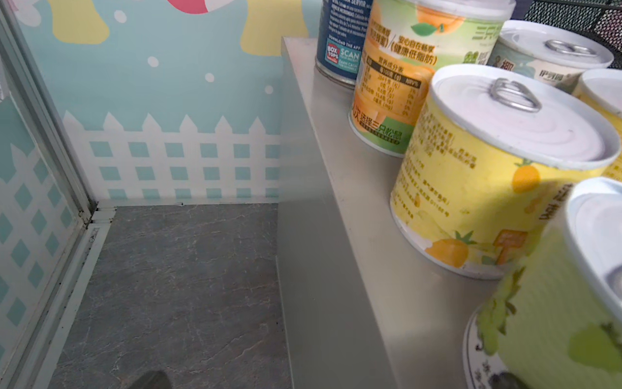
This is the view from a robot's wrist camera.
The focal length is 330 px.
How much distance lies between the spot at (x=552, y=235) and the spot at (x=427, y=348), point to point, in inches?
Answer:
Approximately 2.3 in
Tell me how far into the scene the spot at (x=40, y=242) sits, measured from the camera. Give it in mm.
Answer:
Approximately 545 mm
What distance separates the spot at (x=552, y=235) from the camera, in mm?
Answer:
Approximately 84 mm
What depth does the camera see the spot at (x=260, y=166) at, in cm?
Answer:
Approximately 66.3 cm
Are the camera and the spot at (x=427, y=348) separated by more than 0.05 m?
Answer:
Yes
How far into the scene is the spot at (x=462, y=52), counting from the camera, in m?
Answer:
Approximately 0.165 m
